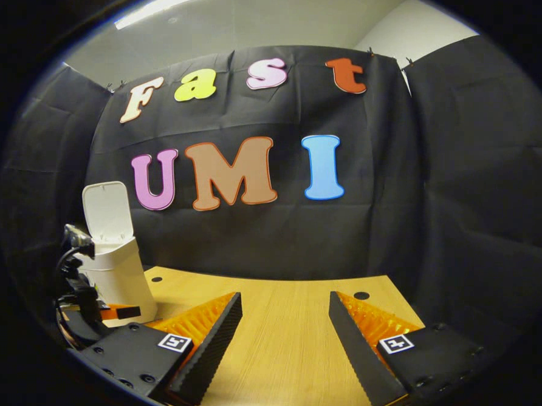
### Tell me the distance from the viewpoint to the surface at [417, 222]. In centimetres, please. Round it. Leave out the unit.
67

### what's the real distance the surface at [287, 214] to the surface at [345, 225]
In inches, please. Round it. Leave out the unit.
9

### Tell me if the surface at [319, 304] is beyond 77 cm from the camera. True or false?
False.

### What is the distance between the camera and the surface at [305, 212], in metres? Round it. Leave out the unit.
0.72

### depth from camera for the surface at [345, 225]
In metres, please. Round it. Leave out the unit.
0.71

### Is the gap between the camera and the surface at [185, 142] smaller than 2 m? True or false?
True.

